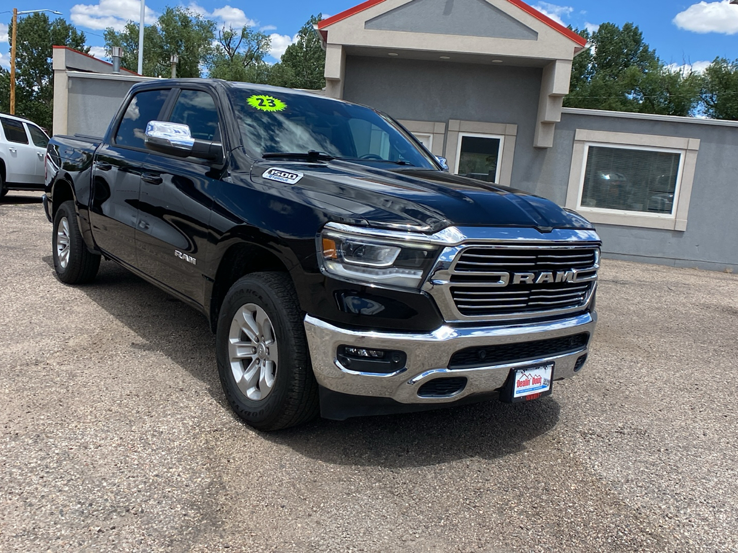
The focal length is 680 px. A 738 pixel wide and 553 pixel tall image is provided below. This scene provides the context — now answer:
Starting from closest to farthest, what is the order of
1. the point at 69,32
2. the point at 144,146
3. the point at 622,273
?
1. the point at 144,146
2. the point at 622,273
3. the point at 69,32

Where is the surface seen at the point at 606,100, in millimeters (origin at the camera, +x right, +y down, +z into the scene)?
(20927, -15534, 60462)

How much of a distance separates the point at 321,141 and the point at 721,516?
3.03 metres

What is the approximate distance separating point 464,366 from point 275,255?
42.3 inches

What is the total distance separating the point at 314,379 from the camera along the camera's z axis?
128 inches

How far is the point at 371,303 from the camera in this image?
301cm

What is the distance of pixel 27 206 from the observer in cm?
1371

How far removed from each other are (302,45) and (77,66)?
191ft

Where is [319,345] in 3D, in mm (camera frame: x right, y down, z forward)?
(-225, 314, 3068)

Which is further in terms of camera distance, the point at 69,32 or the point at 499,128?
the point at 69,32

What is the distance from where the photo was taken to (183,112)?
471 centimetres

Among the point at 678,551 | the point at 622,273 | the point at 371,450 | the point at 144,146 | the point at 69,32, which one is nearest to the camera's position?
the point at 678,551

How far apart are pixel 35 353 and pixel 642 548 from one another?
3.88m

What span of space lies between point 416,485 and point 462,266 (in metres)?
1.07

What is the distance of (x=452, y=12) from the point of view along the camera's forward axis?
11.8 metres

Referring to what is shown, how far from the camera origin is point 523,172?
42.7 ft

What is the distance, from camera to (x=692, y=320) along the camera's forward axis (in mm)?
7864

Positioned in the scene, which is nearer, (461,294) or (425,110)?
(461,294)

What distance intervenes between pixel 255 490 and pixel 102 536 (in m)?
0.69

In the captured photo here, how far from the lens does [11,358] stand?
443cm

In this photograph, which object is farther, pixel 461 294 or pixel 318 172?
pixel 318 172

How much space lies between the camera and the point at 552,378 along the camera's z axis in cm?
356

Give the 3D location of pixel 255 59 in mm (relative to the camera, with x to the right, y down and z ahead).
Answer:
(-11823, -22563, 70140)
